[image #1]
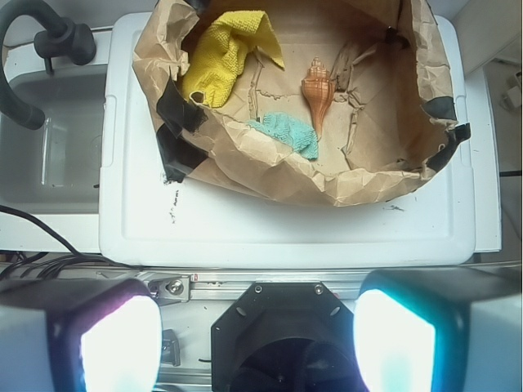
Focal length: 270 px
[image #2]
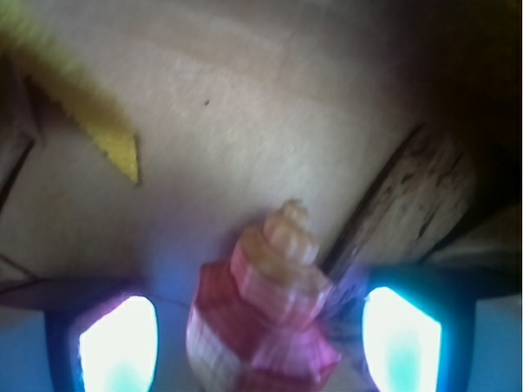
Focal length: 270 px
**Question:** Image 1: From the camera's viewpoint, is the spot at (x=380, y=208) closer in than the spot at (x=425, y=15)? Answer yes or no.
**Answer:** no

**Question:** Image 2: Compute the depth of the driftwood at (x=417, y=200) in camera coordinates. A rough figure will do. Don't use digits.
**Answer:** eight centimetres

